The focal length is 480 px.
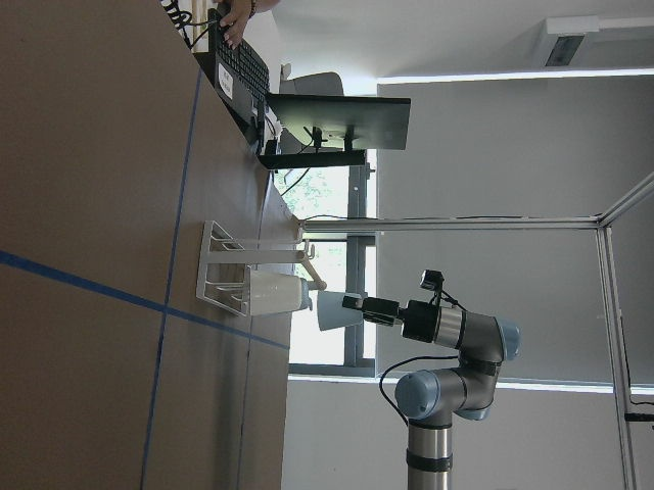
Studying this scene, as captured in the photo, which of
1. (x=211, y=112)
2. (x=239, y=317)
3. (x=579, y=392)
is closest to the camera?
(x=211, y=112)

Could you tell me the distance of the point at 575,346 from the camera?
2431mm

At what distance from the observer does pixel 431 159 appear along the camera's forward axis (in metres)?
2.819

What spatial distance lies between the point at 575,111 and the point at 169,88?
2725 millimetres

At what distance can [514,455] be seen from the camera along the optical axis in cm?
224.6

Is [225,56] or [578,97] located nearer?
[225,56]

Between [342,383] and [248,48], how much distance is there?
171.2 cm

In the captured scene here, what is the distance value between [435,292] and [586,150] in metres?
2.272

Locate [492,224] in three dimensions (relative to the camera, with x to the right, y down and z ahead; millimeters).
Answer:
(488, -70, 1411)

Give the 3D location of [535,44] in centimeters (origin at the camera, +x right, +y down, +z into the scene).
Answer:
(111.0, -108.5, 252.6)

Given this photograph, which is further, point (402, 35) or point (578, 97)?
point (578, 97)

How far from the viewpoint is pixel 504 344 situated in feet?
2.807

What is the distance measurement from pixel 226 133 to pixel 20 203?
0.522 m

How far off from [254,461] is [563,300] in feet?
6.558

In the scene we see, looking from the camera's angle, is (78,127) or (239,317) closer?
(78,127)

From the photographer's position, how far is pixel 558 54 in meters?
2.511

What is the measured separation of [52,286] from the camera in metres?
0.447

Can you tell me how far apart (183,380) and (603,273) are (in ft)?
3.859

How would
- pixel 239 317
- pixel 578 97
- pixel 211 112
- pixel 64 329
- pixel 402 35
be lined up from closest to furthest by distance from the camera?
pixel 64 329
pixel 211 112
pixel 239 317
pixel 402 35
pixel 578 97

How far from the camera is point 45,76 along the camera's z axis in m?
0.436

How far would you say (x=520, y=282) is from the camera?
2542 mm

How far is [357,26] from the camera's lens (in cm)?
243.2

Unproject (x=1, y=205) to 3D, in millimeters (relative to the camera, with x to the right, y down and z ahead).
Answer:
(-267, -35, 388)
